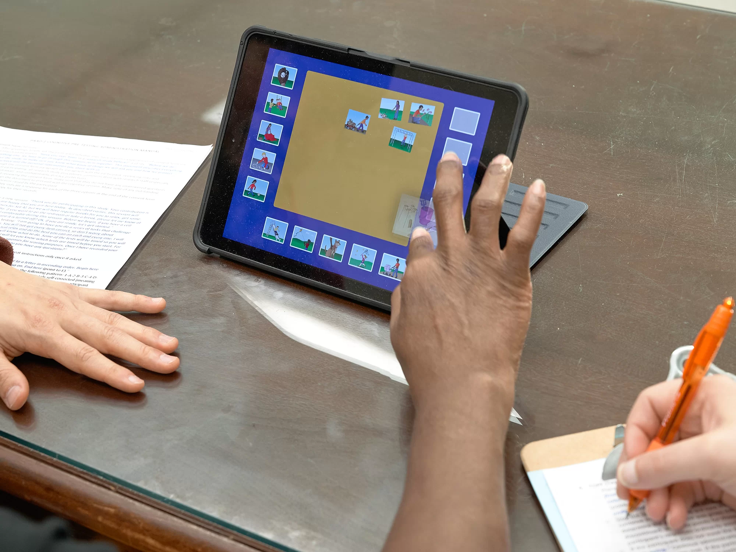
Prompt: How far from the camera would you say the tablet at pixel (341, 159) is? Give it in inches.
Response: 30.1

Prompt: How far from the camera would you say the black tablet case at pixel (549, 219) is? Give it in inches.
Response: 32.4

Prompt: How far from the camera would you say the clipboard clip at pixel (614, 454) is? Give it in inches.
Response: 25.4

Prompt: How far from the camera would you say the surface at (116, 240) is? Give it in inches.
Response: 33.0

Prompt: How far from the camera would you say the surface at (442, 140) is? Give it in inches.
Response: 28.6

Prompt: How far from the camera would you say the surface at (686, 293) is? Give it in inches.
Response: 30.0

